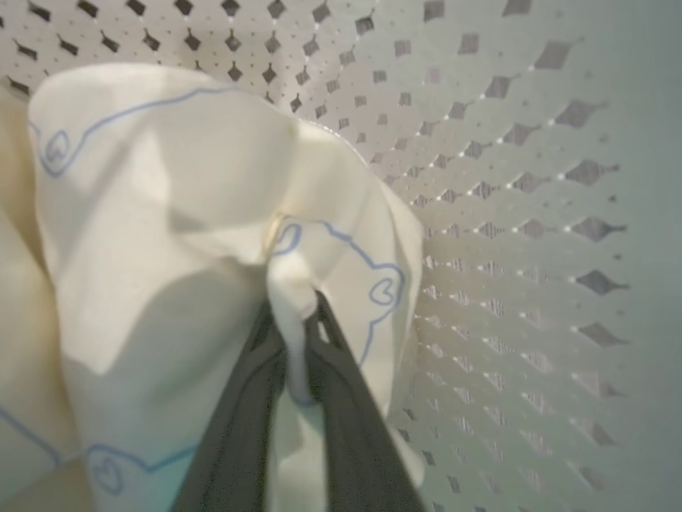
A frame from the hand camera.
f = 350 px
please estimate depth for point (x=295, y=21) 156 millimeters
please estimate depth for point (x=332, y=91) 175 millimeters
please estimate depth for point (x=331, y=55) 168 millimeters
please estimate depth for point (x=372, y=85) 179 millimeters
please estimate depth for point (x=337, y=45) 168 millimeters
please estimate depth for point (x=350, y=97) 179 millimeters
